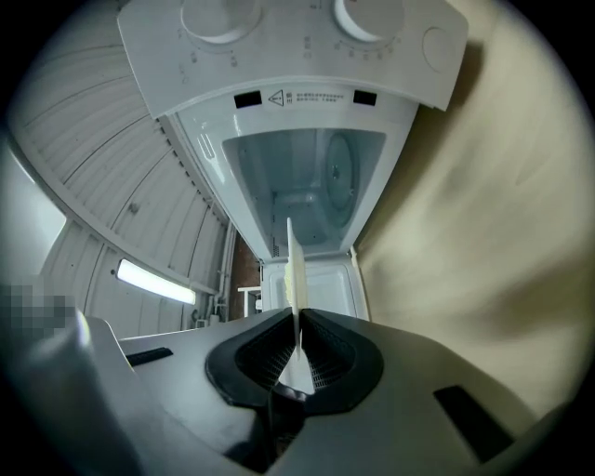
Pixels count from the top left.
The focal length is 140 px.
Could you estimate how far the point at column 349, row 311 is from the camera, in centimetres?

Approximately 31.4 cm.

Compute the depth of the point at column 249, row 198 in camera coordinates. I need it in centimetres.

Approximately 19.6 cm.

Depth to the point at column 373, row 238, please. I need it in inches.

Approximately 11.4 in.

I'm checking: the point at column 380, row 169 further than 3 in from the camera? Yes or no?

Yes.

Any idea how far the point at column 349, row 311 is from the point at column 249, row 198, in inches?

Approximately 13.0 in.

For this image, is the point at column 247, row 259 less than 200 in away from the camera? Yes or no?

Yes.

